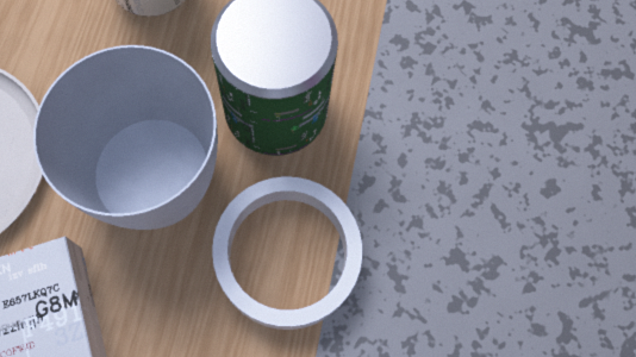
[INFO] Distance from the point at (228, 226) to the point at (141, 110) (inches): 4.1
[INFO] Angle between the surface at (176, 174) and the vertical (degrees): 90
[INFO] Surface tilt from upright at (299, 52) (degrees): 90
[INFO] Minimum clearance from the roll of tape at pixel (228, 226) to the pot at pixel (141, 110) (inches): 0.7
